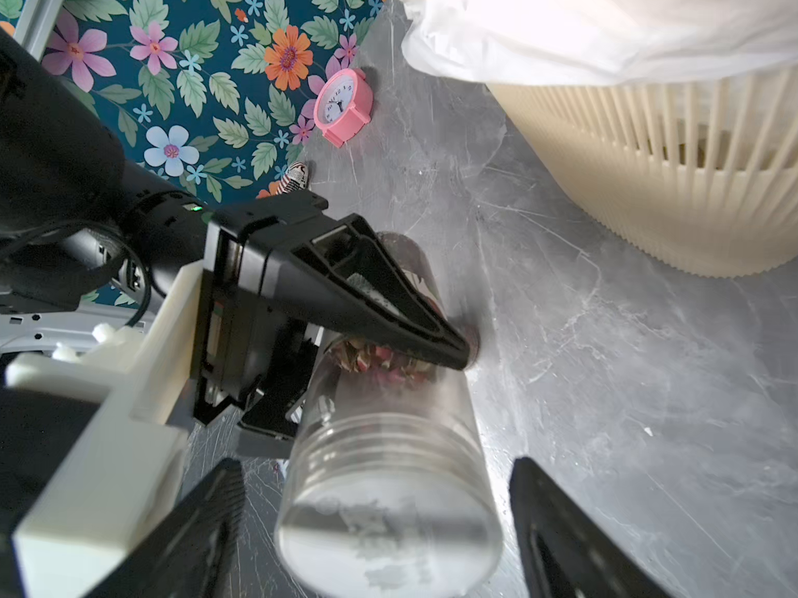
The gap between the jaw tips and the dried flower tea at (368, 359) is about 4 centimeters.
